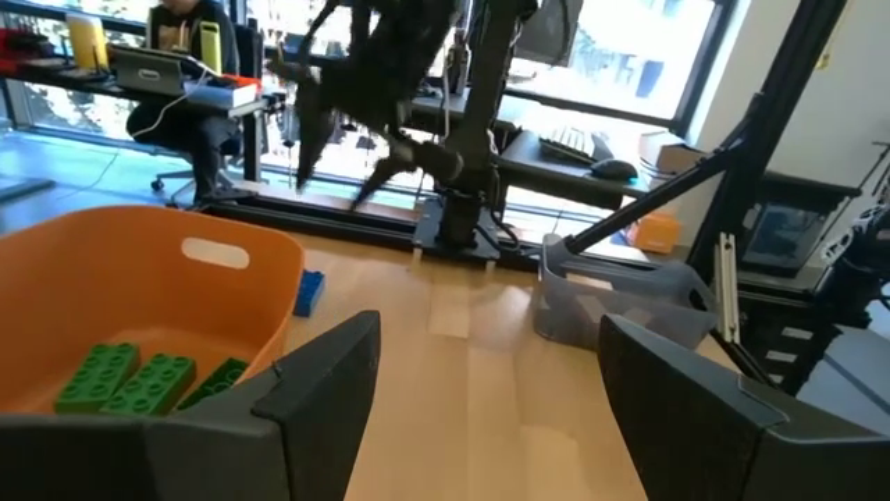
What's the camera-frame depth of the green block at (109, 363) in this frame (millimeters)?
335 millimeters

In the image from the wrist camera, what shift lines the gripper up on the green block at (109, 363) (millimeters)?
267 millimeters left / 137 millimeters down

